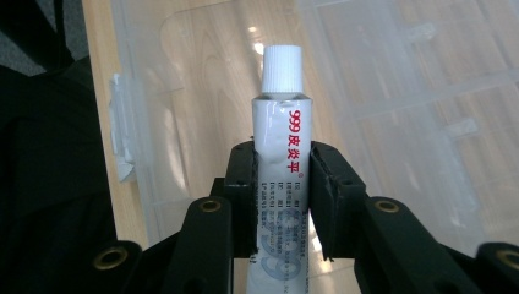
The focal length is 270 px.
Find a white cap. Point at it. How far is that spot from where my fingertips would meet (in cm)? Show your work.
Where the fingertips would meet: at (280, 162), depth ~ 11.2 cm
White cap: at (282, 58), depth ~ 9.4 cm
Ahead = object depth - fingertip depth = 9.4 - 11.2 = -1.8 cm
Right of the fingertips ~ -0.1 cm
Down from the fingertips ~ -3.8 cm
Straight-line distance = sqrt(ahead**2 + right**2 + down**2) = sqrt((-1.8)**2 + (-0.1)**2 + (-3.8)**2) = 4.2 cm
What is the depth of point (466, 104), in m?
0.283
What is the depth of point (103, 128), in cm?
26.6
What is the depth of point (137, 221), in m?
0.248
